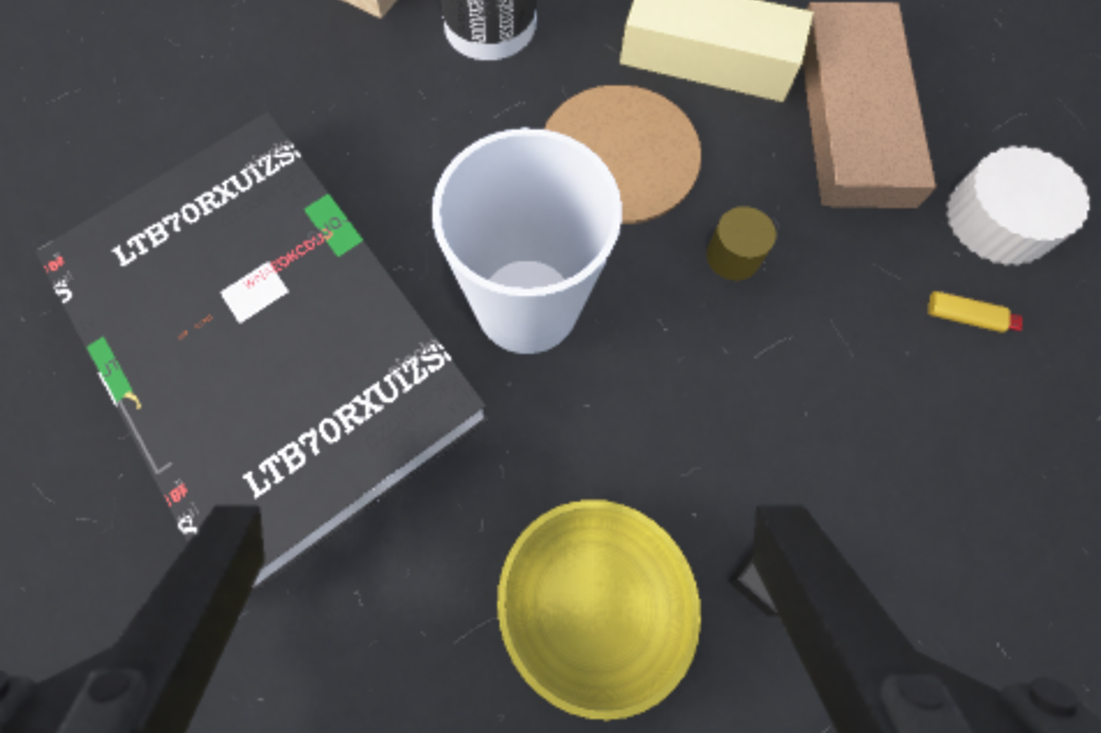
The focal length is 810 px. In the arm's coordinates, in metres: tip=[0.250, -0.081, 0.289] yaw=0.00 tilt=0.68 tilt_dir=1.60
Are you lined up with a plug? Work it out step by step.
Plug: at (974, 313)
Going straight down, the gripper lands at: (520, 590)
Gap right in the image ≈ 0.229 m
Gap up in the image ≈ 0.127 m
Image right, in the arm's axes = (cos(yaw), sin(yaw)) = (cos(0.00), sin(0.00)) = (1.000, 0.000)
Image up, in the arm's axes = (-sin(yaw), cos(yaw)) = (0.000, 1.000)
Move = gap right · image right + gap up · image up = 0.229 · (1.000, 0.000) + 0.127 · (0.000, 1.000) = (0.229, 0.127) m
New position = tip + move = (0.250, -0.081) + (0.229, 0.127) = (0.479, 0.046) m
Distance to move = √(0.229² + 0.127²) = 0.262 m
Lined up (within 0.02 m)? 0.262 ≥ 0.02, so no
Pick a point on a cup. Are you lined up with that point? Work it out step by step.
Cup: at (526, 232)
Going straight down, the gripper lands at: (520, 590)
Gap right in the image ≈ 0.007 m
Gap up in the image ≈ 0.166 m
Image right, in the arm's axes = (cos(yaw), sin(yaw)) = (cos(0.00), sin(0.00)) = (1.000, 0.000)
Image up, in the arm's axes = (-sin(yaw), cos(yaw)) = (0.000, 1.000)
Move = gap right · image right + gap up · image up = 0.007 · (1.000, 0.000) + 0.166 · (0.000, 1.000) = (0.007, 0.166) m
New position = tip + move = (0.250, -0.081) + (0.007, 0.166) = (0.257, 0.085) m
Distance to move = √(0.007² + 0.166²) = 0.166 m
Lined up (within 0.02 m)? 0.166 ≥ 0.02, so no
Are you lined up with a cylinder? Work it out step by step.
Cylinder: at (741, 243)
Going straight down, the gripper lands at: (520, 590)
Gap right in the image ≈ 0.113 m
Gap up in the image ≈ 0.158 m
Image right, in the arm's axes = (cos(yaw), sin(yaw)) = (cos(0.00), sin(0.00)) = (1.000, 0.000)
Image up, in the arm's axes = (-sin(yaw), cos(yaw)) = (0.000, 1.000)
Move = gap right · image right + gap up · image up = 0.113 · (1.000, 0.000) + 0.158 · (0.000, 1.000) = (0.113, 0.158) m
New position = tip + move = (0.250, -0.081) + (0.113, 0.158) = (0.363, 0.077) m
Distance to move = √(0.113² + 0.158²) = 0.194 m
Lined up (within 0.02 m)? 0.194 ≥ 0.02, so no
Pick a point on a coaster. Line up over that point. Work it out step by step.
Coaster: at (634, 144)
Going straight down, the gripper lands at: (520, 590)
Gap right in the image ≈ 0.070 m
Gap up in the image ≈ 0.234 m
Image right, in the arm's axes = (cos(yaw), sin(yaw)) = (cos(0.00), sin(0.00)) = (1.000, 0.000)
Image up, in the arm's axes = (-sin(yaw), cos(yaw)) = (0.000, 1.000)
Move = gap right · image right + gap up · image up = 0.070 · (1.000, 0.000) + 0.234 · (0.000, 1.000) = (0.070, 0.234) m
New position = tip + move = (0.250, -0.081) + (0.070, 0.234) = (0.320, 0.153) m
Distance to move = √(0.070² + 0.234²) = 0.244 m
Lined up before moving (within 0.02 m)? 0.244 ≥ 0.02, so no
